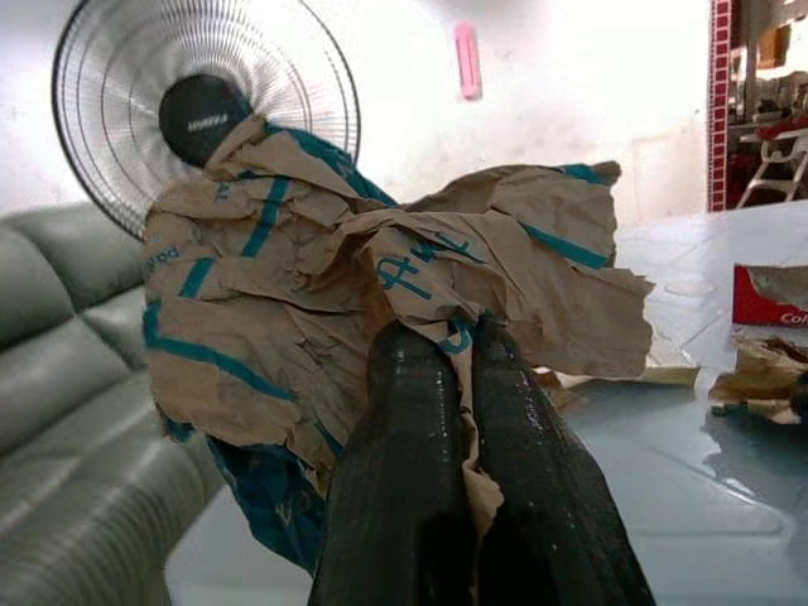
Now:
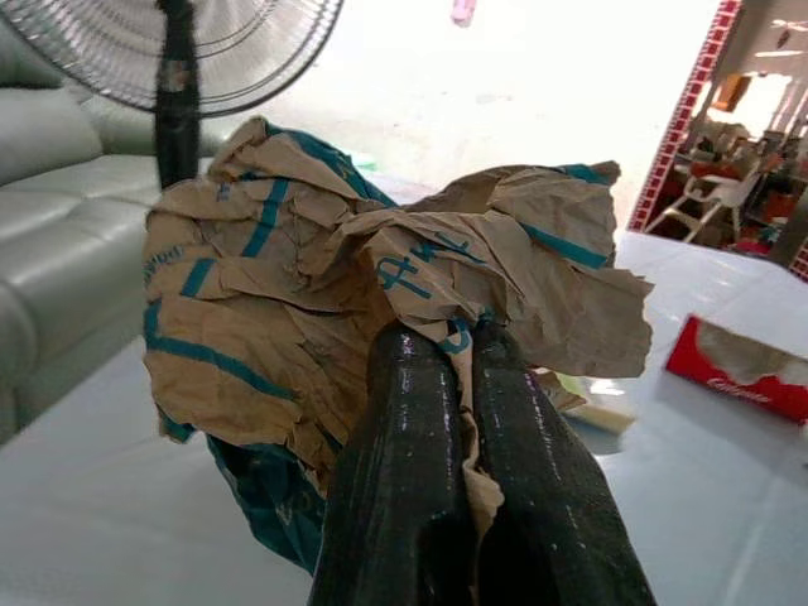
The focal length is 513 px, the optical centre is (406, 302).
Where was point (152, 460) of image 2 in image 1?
hidden
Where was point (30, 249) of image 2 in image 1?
hidden
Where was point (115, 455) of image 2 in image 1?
hidden
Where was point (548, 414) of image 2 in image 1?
on the gripper
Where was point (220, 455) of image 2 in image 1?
on the gripper
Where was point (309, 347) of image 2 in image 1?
moved
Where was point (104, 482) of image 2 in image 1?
hidden
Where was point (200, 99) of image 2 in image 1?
hidden
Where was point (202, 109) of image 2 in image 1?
hidden
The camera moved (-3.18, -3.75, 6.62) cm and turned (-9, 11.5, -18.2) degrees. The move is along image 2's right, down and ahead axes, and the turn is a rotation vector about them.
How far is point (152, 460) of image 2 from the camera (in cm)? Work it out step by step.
In image 1: hidden, so can't triangulate
Depth by eye ~ 23.0 cm
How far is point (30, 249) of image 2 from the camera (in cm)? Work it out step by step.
In image 1: hidden, so can't triangulate
Depth by eye ~ 98.5 cm
